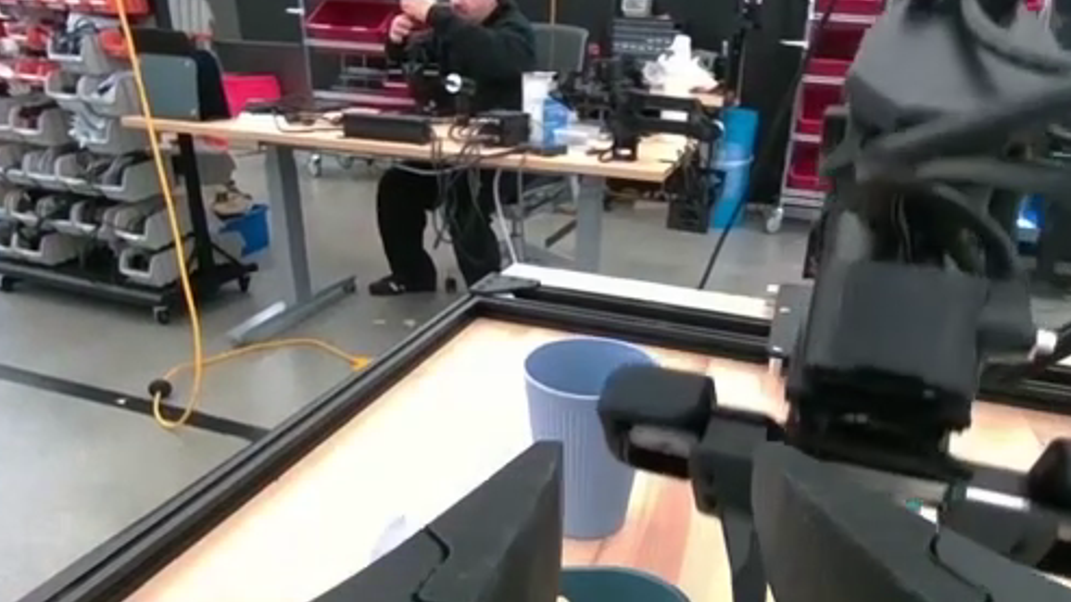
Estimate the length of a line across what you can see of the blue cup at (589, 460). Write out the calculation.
Actual span ≈ 12.2 cm
Opposite edges: (589, 340), (589, 537)
Apparent span = 537 − 340 = 197 px
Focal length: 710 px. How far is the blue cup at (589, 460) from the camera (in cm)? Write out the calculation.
Depth = focal length × actual span / apparent span = 710 × 12.2 / 197 = 44.0 cm
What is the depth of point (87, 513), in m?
1.707
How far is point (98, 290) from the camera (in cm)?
273.4
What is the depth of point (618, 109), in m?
2.060
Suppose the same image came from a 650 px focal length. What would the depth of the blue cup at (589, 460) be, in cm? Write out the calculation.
Depth = focal length × actual span / apparent span = 650 × 12.2 / 197 = 40.3 cm
